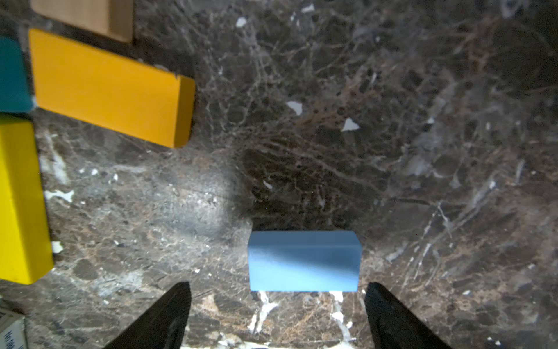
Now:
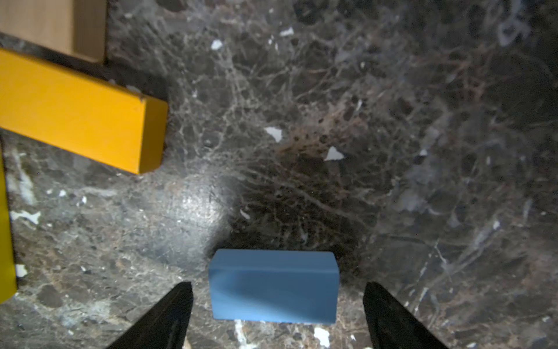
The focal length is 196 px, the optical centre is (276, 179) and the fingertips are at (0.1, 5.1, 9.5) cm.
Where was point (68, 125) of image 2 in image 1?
[106, 103]
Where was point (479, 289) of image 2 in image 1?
[475, 243]
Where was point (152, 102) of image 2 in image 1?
[185, 79]
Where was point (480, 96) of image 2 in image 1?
[483, 66]
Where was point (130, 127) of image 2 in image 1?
[166, 103]
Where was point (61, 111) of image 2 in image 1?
[99, 90]
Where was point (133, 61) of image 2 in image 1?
[160, 40]
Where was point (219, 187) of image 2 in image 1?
[244, 160]
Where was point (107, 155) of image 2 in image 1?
[144, 131]
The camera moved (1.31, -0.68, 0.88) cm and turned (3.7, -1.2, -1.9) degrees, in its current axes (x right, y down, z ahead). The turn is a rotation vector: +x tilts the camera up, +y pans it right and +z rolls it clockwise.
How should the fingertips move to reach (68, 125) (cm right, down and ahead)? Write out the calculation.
Match in image 1: (106, 103)
Lens distortion: small
Without the rotation = (106, 103) rotated by (-3.7, 1.2, 1.9) degrees = (119, 113)
Disparity in x = 119 − 68 = 51 px
Pixels from centre = 119 − 276 = -157 px
Depth = (focal length × move right − pixels from centre × move ahead) ÷ disparity = (196 × 1.31 − (-157) × 0.88) ÷ 51 = (256.76 − (-138.16)) ÷ 51 = 394.92 ÷ 51 = 7.7 cm
Right of the camera = (x − centre x) × depth ÷ focal length = (68 − 276) × 7.7 ÷ 196 = -8.2 cm
Down from the camera = (y − centre y) × depth ÷ focal length = (125 − 179) × 7.7 ÷ 196 = -2.1 cm
From the fingertips = (right, down, depth) − fingertips = (-8.2, -2.1, 7.7) − (0.1, 5.1, 9.5) = (-8.3, -7.2, -1.8) cm
Between the fingers? no
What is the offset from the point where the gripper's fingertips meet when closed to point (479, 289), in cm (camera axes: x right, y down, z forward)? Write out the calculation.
Match in image 1: (475, 243)
Lens distortion: small, but non-square pixels can throw off triangulation
Depth ≈ 10.1 cm
Right of the camera ≈ 10.5 cm
Down from the camera ≈ 5.3 cm
From the fingertips = (right, down, depth) − fingertips = (10.5, 5.3, 10.1) − (0.1, 5.1, 9.5) = (10.4, 0.2, 0.6) cm
Between the fingers? no
